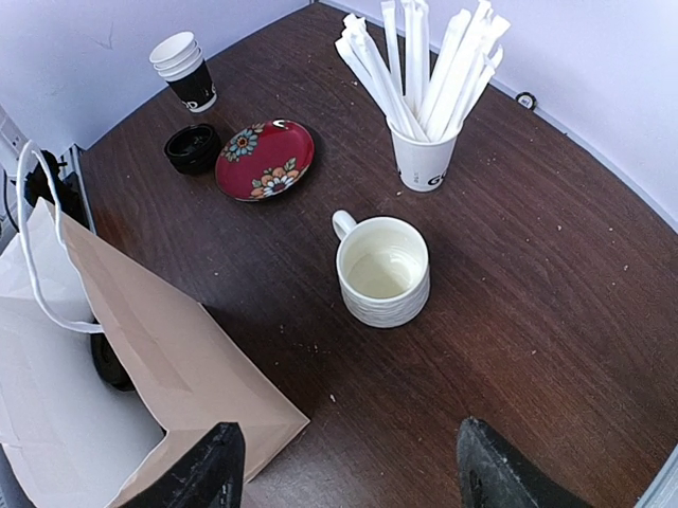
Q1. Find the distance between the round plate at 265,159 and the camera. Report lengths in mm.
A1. 527

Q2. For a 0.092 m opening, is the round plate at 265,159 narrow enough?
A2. no

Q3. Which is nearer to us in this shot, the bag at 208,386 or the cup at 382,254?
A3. bag

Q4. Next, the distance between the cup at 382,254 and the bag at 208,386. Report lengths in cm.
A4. 23.7

